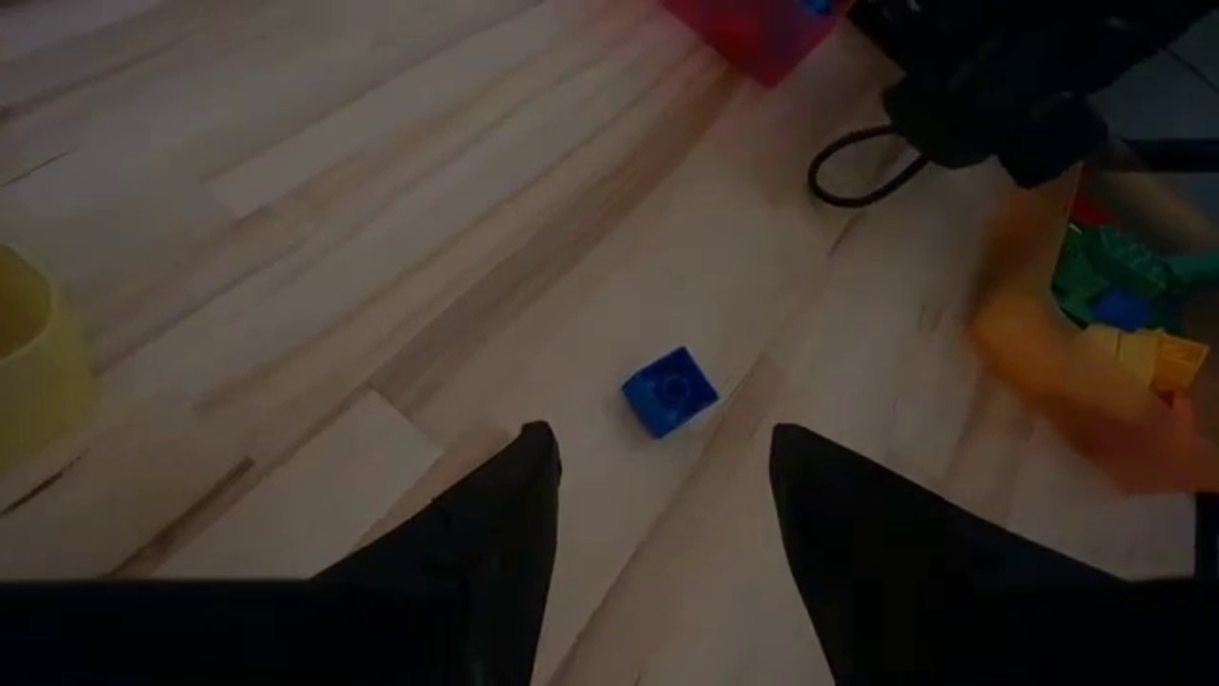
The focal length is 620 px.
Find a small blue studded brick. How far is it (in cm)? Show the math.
Position in the image: (671, 391)
Endpoints: (636, 414), (699, 371)
Size in pixels = √((699 − 636)² + (414 − 371)²) = 76 px
Actual size ≈ 3.7 cm
Distance from the camera = focal length × actual size ÷ size in pixels = 620 × 3.7 ÷ 76 = 30.2 cm
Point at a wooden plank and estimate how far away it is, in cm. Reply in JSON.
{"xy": [290, 530], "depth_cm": 23.1}
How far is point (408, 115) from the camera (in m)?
0.33
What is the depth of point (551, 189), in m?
0.35
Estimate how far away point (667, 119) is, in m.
0.41
